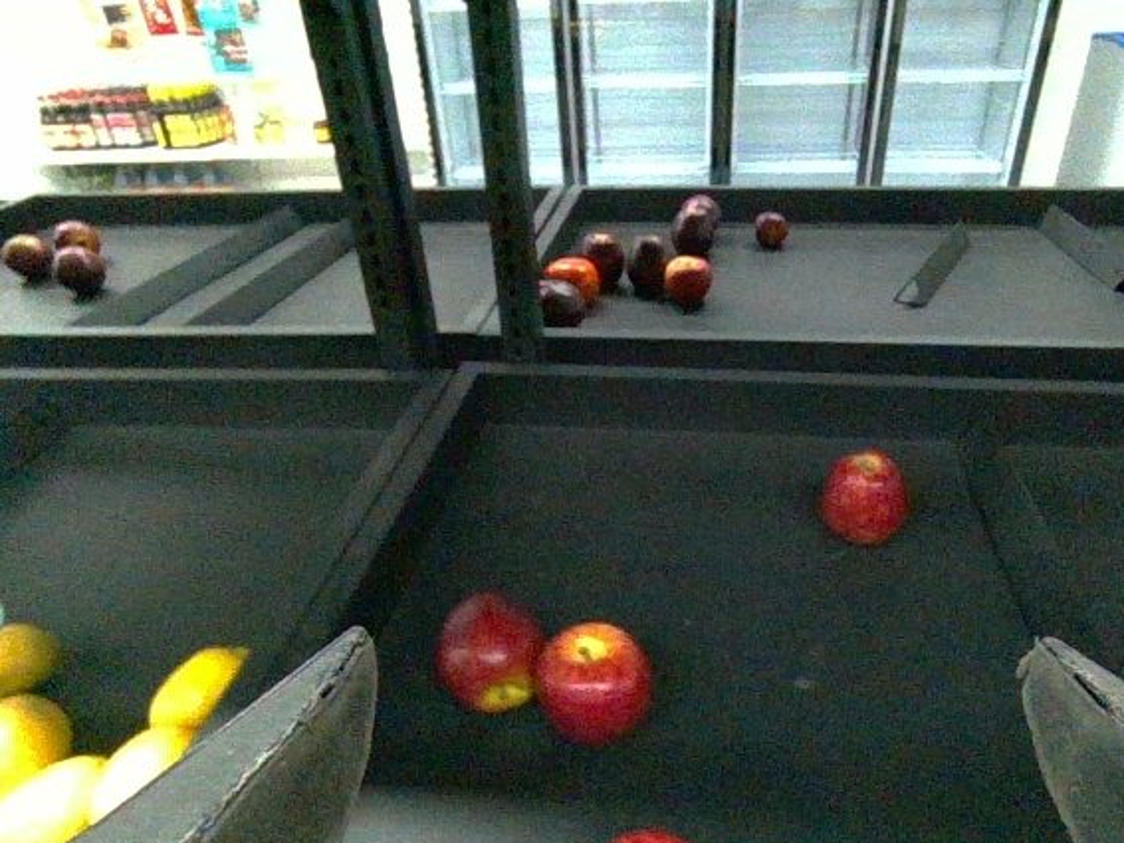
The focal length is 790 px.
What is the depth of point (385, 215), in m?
0.848
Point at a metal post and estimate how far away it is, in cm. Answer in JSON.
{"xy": [359, 179], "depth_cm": 82.7}
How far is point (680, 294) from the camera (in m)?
1.175
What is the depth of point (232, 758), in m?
0.074
